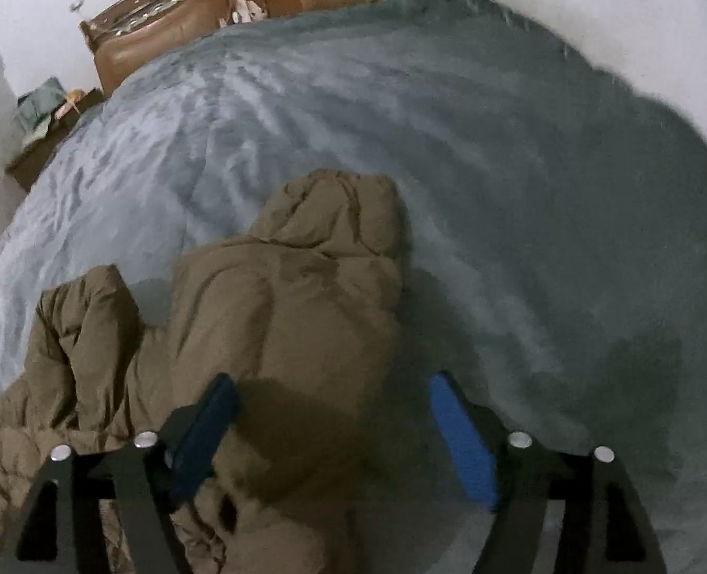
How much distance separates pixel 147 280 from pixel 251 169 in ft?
0.670

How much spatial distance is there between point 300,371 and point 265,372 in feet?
0.058

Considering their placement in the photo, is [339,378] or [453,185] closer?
[339,378]

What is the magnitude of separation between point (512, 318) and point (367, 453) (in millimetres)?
155

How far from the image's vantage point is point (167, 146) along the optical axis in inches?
20.29

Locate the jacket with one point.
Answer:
(289,310)

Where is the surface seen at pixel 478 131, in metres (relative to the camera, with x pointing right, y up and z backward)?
(0.173, 0.210, -0.379)

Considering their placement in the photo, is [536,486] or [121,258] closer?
[536,486]

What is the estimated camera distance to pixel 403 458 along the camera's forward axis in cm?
20.1

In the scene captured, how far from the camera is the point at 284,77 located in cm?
60.5

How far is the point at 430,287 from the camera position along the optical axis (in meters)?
0.270

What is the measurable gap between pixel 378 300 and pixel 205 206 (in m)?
0.300

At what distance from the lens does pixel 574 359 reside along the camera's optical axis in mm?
212

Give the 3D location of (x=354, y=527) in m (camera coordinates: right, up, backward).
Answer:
(0.004, -0.165, -0.178)

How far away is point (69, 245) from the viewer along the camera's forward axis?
1.312 ft

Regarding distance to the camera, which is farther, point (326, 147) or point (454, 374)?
point (326, 147)

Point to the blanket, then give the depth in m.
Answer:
(540,207), 0.296 m

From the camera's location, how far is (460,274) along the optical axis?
272mm

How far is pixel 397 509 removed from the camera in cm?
18.1
